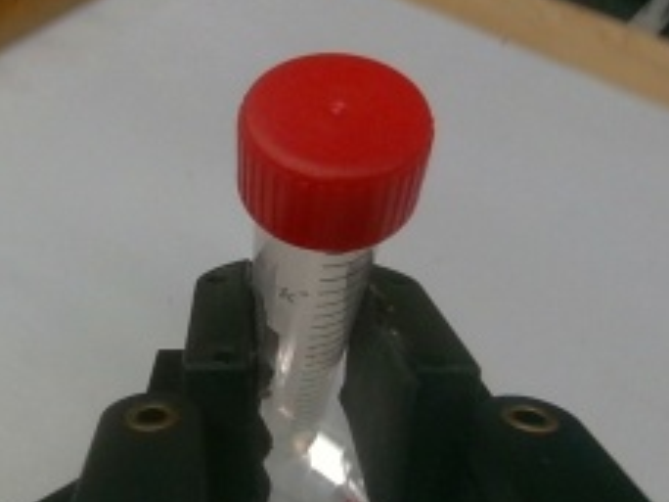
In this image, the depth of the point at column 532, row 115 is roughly 31 centimeters.
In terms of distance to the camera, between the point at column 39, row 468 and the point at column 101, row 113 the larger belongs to the point at column 101, row 113.
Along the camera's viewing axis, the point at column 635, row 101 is 33 centimeters out.
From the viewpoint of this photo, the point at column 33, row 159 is 26 centimeters away.
